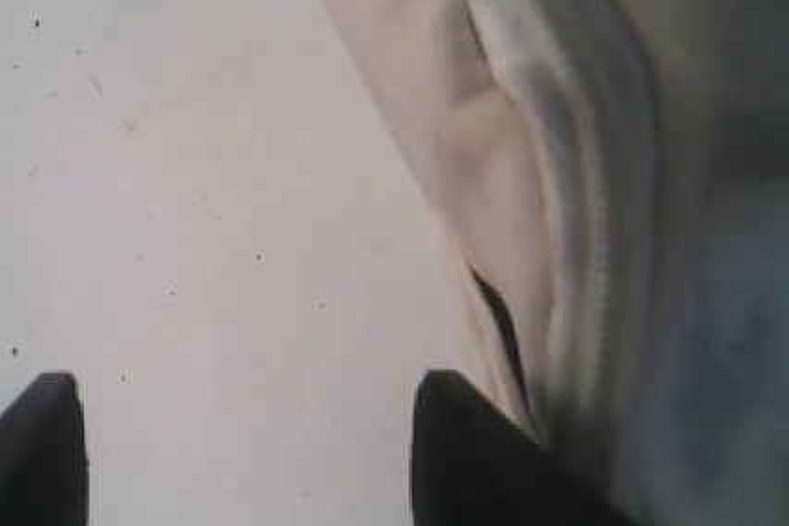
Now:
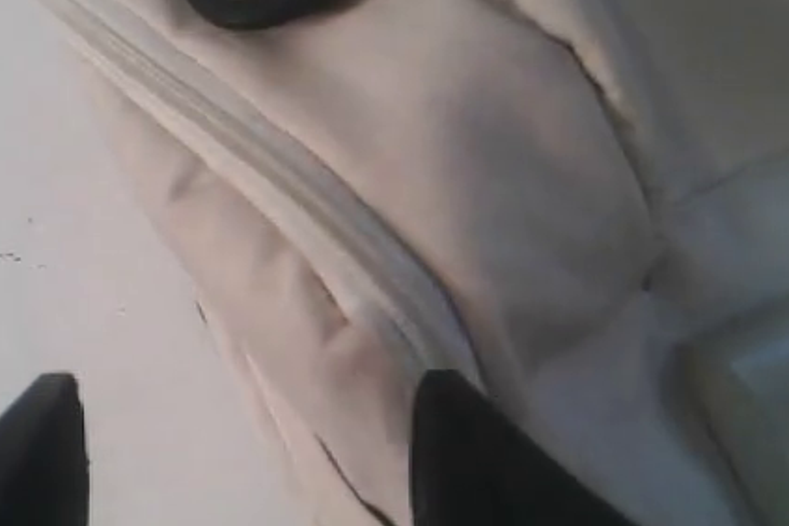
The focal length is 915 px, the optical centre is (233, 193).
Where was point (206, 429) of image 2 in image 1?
[346, 109]
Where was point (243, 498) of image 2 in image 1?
[378, 189]
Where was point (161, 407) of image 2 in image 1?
[297, 77]
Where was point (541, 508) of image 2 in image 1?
on the gripper
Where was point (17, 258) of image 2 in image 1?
out of view
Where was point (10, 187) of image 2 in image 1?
out of view
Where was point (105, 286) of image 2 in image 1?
out of view
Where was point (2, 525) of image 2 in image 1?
on the gripper
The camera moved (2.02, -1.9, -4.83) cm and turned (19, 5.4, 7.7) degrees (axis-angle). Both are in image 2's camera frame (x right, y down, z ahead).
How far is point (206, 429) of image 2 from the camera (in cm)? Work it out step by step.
In image 1: (346, 109)
Lens distortion: small
With the camera's turn undone = (346, 109) rotated by (-19, -5.4, -7.7) degrees = (269, 407)
Shift in x = 269 - 206 = 63 px
Pixels from centre = 269 - 233 = 36 px
Depth = (focal length × move right - pixels from centre × move ahead) / shift = (915 × 2.02 - 36 × (-4.83)) / 63 = (1848.3 - (-173.88)) / 63 = 2022.18 / 63 = 32.1 cm
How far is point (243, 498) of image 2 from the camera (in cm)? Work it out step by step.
In image 1: (378, 189)
Lens distortion: small
With the camera's turn undone = (378, 189) rotated by (-19, -5.4, -7.7) degrees = (315, 486)
Shift in x = 315 - 243 = 72 px
Pixels from centre = 315 - 233 = 82 px
Depth = (focal length × move right - pixels from centre × move ahead) / shift = (915 × 2.02 - 82 × (-4.83)) / 72 = (1848.3 - (-396.06)) / 72 = 2244.36 / 72 = 31.2 cm
